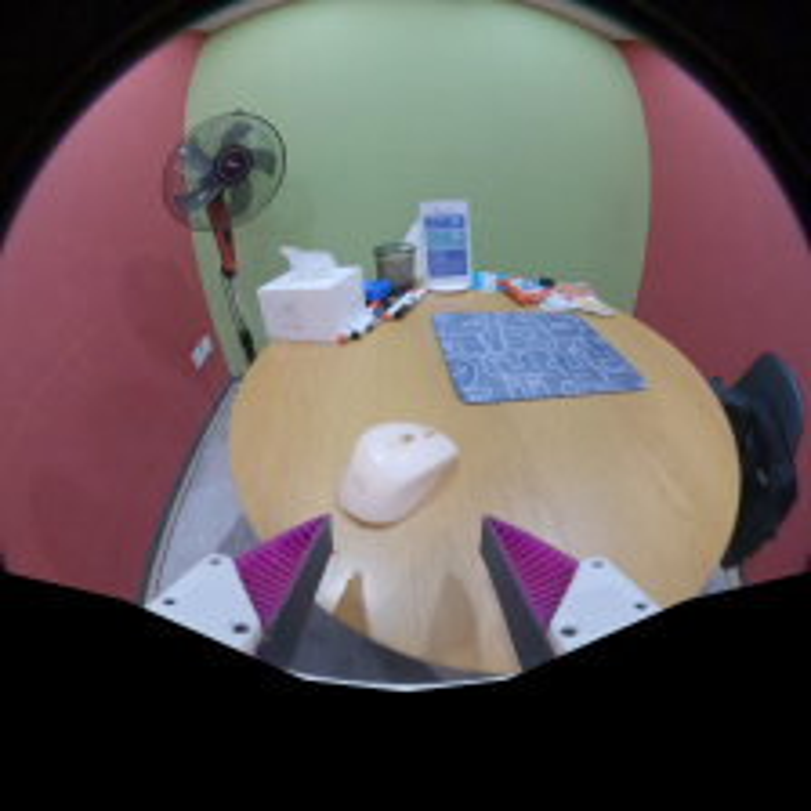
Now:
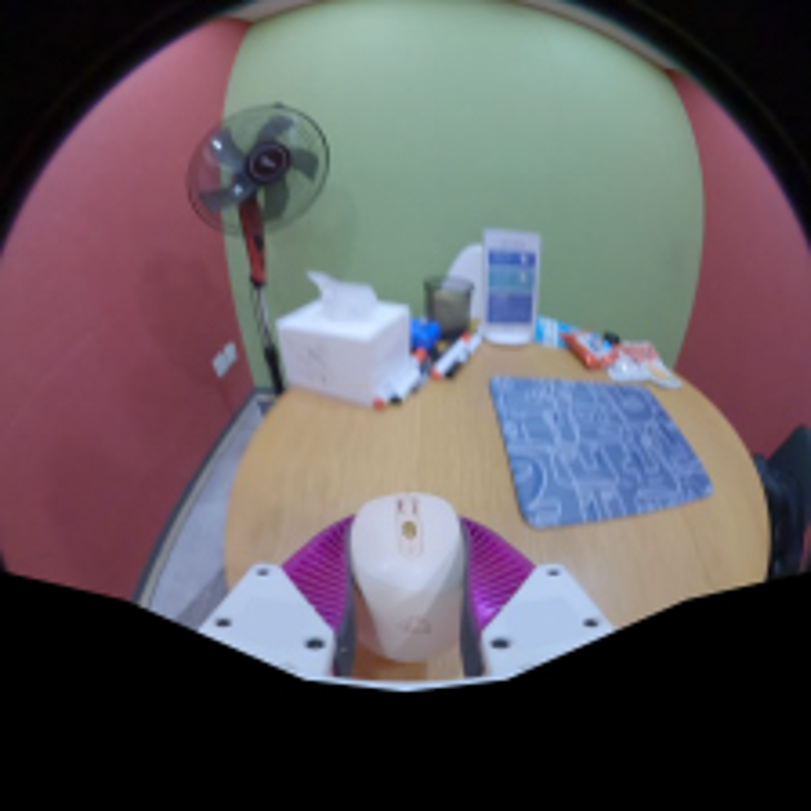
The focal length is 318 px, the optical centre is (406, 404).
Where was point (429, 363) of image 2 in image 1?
[381, 310]
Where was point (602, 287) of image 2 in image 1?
[550, 247]
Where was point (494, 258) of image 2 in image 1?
[429, 223]
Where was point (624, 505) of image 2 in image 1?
[549, 389]
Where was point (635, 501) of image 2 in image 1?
[561, 387]
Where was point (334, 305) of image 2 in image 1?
[302, 270]
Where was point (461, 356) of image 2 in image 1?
[408, 302]
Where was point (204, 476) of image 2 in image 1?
[193, 463]
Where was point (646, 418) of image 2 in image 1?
[573, 334]
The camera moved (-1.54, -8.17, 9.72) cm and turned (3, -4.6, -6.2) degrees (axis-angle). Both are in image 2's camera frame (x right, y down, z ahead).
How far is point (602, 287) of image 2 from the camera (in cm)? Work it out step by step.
Same point in image 1: (550, 247)
Lens distortion: too large to triangulate
Depth ≈ 117.7 cm
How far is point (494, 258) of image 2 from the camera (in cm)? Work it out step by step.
Same point in image 1: (429, 223)
Lens distortion: too large to triangulate
Depth ≈ 47.2 cm
